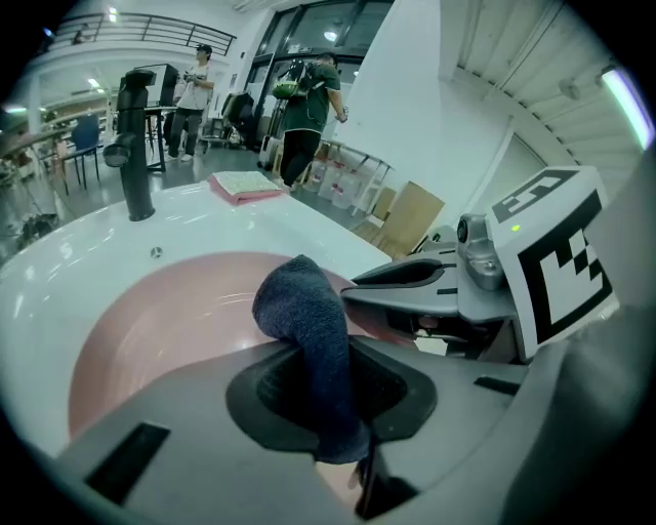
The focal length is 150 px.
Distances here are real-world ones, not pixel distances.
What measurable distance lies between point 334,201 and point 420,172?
1.40m

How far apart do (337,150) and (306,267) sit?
2.58 meters

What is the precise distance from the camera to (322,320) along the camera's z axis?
9.4 centimetres

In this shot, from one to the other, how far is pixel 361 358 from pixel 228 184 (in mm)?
353

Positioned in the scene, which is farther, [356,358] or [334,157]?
[334,157]

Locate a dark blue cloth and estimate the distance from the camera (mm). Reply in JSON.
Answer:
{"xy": [308, 327], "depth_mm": 94}

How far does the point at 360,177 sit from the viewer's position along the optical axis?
78.24 inches

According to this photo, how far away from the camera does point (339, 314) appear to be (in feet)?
0.32

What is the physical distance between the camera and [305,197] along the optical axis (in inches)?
80.46

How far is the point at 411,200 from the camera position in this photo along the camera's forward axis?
2114 mm

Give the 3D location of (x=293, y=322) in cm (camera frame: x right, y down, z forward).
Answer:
(-2.1, 4.1, 9.8)

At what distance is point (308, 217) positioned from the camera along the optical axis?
1.074ft

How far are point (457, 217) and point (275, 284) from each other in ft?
9.45

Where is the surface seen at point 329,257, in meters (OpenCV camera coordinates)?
(0.006, -0.004, 0.261)

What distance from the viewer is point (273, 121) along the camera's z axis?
2.82m

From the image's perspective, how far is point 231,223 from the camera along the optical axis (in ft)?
0.76

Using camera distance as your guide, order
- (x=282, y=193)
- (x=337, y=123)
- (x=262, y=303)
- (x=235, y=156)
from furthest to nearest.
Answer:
(x=235, y=156) > (x=337, y=123) > (x=282, y=193) > (x=262, y=303)

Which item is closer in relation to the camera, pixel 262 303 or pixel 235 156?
pixel 262 303
